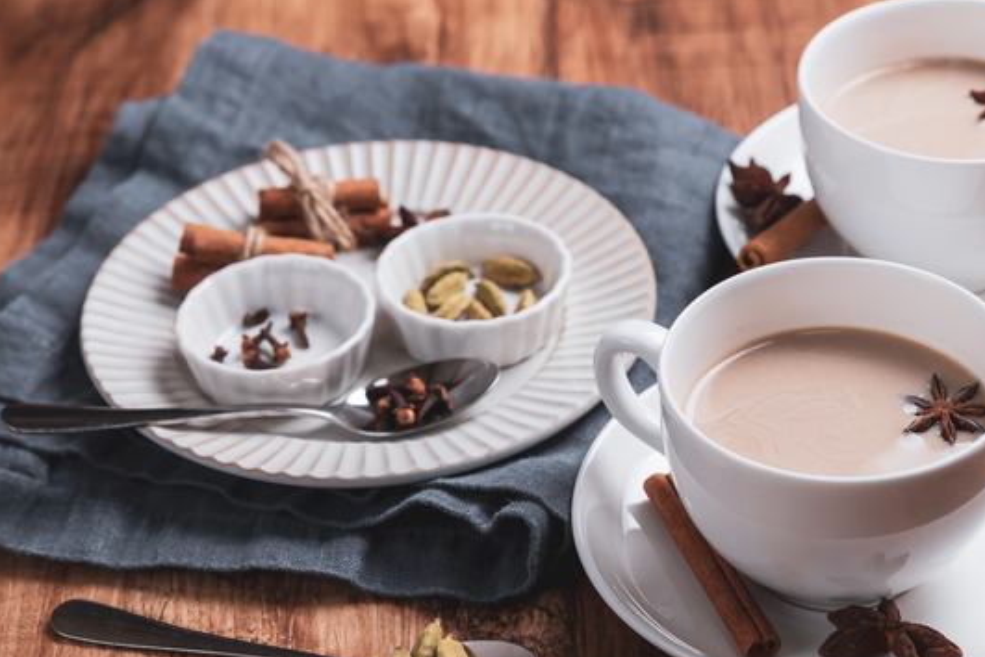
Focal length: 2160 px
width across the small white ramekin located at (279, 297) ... 0.063 meters.
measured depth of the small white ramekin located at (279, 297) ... 0.714 meters.
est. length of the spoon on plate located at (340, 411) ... 0.150 meters.
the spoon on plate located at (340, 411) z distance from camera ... 0.667 meters.
